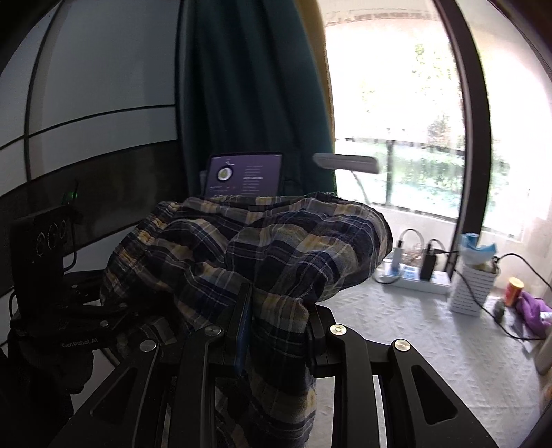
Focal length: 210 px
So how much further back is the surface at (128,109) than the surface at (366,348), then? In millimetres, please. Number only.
375
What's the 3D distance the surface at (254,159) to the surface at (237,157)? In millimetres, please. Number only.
58
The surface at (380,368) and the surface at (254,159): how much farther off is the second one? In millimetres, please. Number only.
540
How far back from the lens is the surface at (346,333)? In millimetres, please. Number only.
79
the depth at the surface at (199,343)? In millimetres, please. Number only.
74
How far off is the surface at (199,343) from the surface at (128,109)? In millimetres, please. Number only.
700
